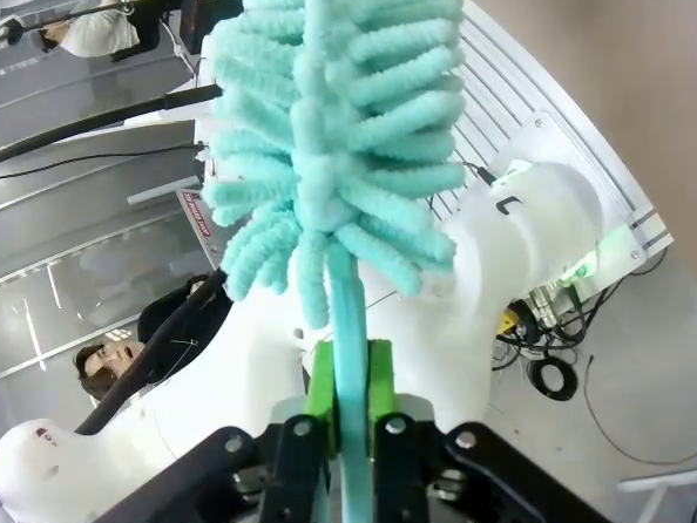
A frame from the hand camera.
is the fluffy duster located at 330,131 closer than 0.047 metres to the camera
(Use 'can't see it' if it's out of view.) Nope.
